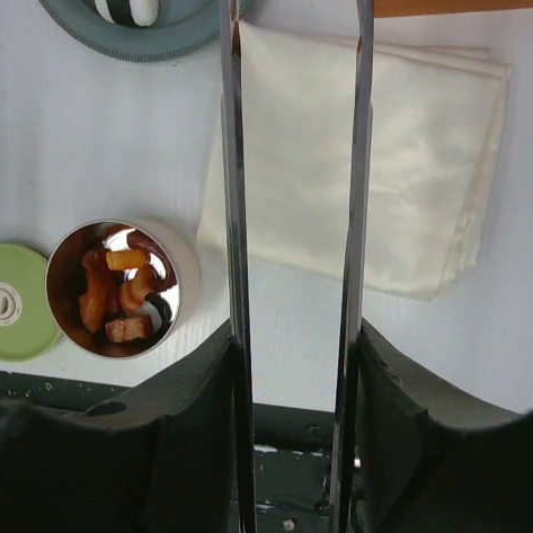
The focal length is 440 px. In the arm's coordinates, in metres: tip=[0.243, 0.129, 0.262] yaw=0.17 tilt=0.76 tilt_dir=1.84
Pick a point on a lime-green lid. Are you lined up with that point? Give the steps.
Lime-green lid: at (0, 310)
Going straight down, the gripper lands at: (322, 256)
Error right in the image ≈ -0.308 m
Error up in the image ≈ -0.056 m
Image right, in the arm's axes = (cos(yaw), sin(yaw)) = (cos(0.17), sin(0.17)) = (0.986, 0.169)
Image up, in the arm's axes = (-sin(yaw), cos(yaw)) = (-0.169, 0.986)
Move = error right · image right + error up · image up = -0.308 · (0.986, 0.169) + (-0.056) · (-0.169, 0.986) = (-0.294, -0.107) m
New position = tip + move = (0.243, 0.129) + (-0.294, -0.107) = (-0.051, 0.022) m
Length of the move = √((-0.294)² + (-0.107)²) = 0.313 m
Lined up (within 0.02 m)? 0.313 ≥ 0.02, so no
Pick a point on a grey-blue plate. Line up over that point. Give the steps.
Grey-blue plate: at (187, 23)
Going straight down, the gripper lands at: (322, 256)
Error right in the image ≈ -0.115 m
Error up in the image ≈ 0.196 m
Image right, in the arm's axes = (cos(yaw), sin(yaw)) = (cos(0.17), sin(0.17)) = (0.986, 0.169)
Image up, in the arm's axes = (-sin(yaw), cos(yaw)) = (-0.169, 0.986)
Move = error right · image right + error up · image up = -0.115 · (0.986, 0.169) + 0.196 · (-0.169, 0.986) = (-0.147, 0.174) m
New position = tip + move = (0.243, 0.129) + (-0.147, 0.174) = (0.096, 0.303) m
Length of the move = √((-0.147)² + 0.174²) = 0.228 m
Lined up to begin with (within 0.02 m)? 0.228 ≥ 0.02, so no
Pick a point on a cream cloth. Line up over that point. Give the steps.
Cream cloth: at (438, 98)
Going straight down, the gripper lands at: (322, 256)
Error right in the image ≈ 0.093 m
Error up in the image ≈ 0.129 m
Image right, in the arm's axes = (cos(yaw), sin(yaw)) = (cos(0.17), sin(0.17)) = (0.986, 0.169)
Image up, in the arm's axes = (-sin(yaw), cos(yaw)) = (-0.169, 0.986)
Move = error right · image right + error up · image up = 0.093 · (0.986, 0.169) + 0.129 · (-0.169, 0.986) = (0.070, 0.143) m
New position = tip + move = (0.243, 0.129) + (0.070, 0.143) = (0.313, 0.272) m
Length of the move = √(0.070² + 0.143²) = 0.159 m
Lined up to begin with (within 0.02 m)? 0.159 ≥ 0.02, so no
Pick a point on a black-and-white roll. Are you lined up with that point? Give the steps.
Black-and-white roll: at (120, 16)
Going straight down, the gripper lands at: (322, 256)
Error right in the image ≈ -0.166 m
Error up in the image ≈ 0.197 m
Image right, in the arm's axes = (cos(yaw), sin(yaw)) = (cos(0.17), sin(0.17)) = (0.986, 0.169)
Image up, in the arm's axes = (-sin(yaw), cos(yaw)) = (-0.169, 0.986)
Move = error right · image right + error up · image up = -0.166 · (0.986, 0.169) + 0.197 · (-0.169, 0.986) = (-0.197, 0.166) m
New position = tip + move = (0.243, 0.129) + (-0.197, 0.166) = (0.046, 0.295) m
Length of the move = √((-0.197)² + 0.166²) = 0.258 m
Lined up (within 0.02 m)? 0.258 ≥ 0.02, so no
